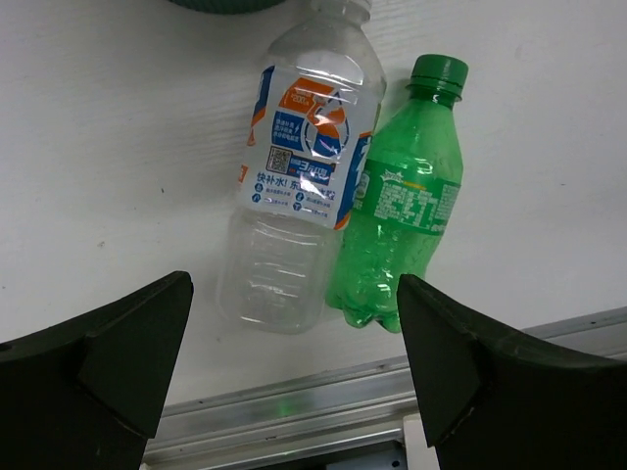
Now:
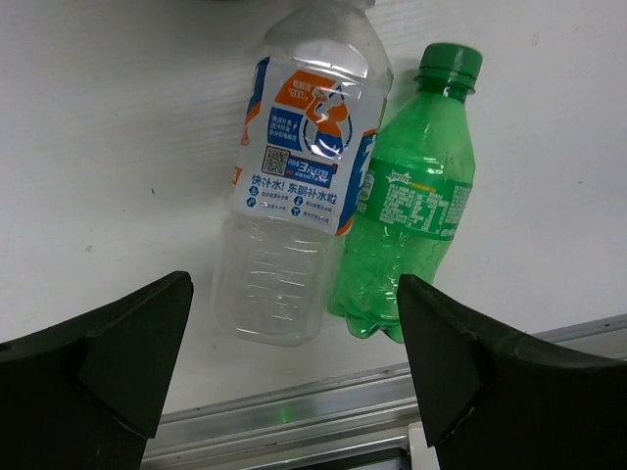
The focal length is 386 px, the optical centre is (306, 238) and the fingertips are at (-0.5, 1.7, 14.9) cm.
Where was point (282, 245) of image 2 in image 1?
[284, 238]
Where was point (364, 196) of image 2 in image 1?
[360, 194]
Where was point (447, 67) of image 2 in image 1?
[436, 76]
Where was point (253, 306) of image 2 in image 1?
[256, 296]
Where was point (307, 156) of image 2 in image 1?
[307, 155]
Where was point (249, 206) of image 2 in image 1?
[254, 201]
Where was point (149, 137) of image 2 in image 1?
[159, 140]
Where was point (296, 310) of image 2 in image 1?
[296, 300]
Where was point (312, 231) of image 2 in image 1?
[312, 225]
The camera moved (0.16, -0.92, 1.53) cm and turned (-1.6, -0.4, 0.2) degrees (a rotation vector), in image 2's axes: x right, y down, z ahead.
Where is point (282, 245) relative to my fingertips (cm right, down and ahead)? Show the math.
In image 1: (284, 238)
Lens distortion: small
Corrected for the turn = (284, 238) rotated by (1.6, 0.4, -0.2) degrees = (287, 227)
Parallax in y = 227 - 245 = -18 px
Pixels from centre = 227 - 238 = -11 px
Depth = (focal length * move down - pixels from centre * move ahead) / parallax = (386 * (-0.92) - (-11) * 1.53) / (-18) = (-355.12 - (-16.83)) / (-18) = -338.29 / (-18) = 18.8 cm
Right of the camera = (x - centre x) * depth / focal length = (282 - 306) * 18.8 / 386 = -1.2 cm
Down from the camera = (y - centre y) * depth / focal length = (245 - 238) * 18.8 / 386 = 0.3 cm
Offset = (right, down, depth) - fingertips = (-1.2, 0.3, 18.8) - (-0.5, 1.7, 14.9) = (-0.7, -1.4, 3.9) cm
Is that point where the fingertips would close? no
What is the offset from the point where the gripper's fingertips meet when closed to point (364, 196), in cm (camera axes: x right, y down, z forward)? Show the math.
In image 1: (360, 194)
Lens distortion: small
Corrected for the turn = (360, 194) rotated by (1.6, 0.4, -0.2) degrees = (363, 183)
Parallax in y = 183 - 196 = -13 px
Pixels from centre = 183 - 238 = -55 px
Depth = (focal length * move down - pixels from centre * move ahead) / parallax = (386 * (-0.92) - (-55) * 1.53) / (-13) = (-355.12 - (-84.15)) / (-13) = -270.97 / (-13) = 20.8 cm
Right of the camera = (x - centre x) * depth / focal length = (364 - 306) * 20.8 / 386 = 3.1 cm
Down from the camera = (y - centre y) * depth / focal length = (196 - 238) * 20.8 / 386 = -2.3 cm
Offset = (right, down, depth) - fingertips = (3.1, -2.3, 20.8) - (-0.5, 1.7, 14.9) = (3.6, -4.0, 5.9) cm
Is that point where the fingertips would close? no
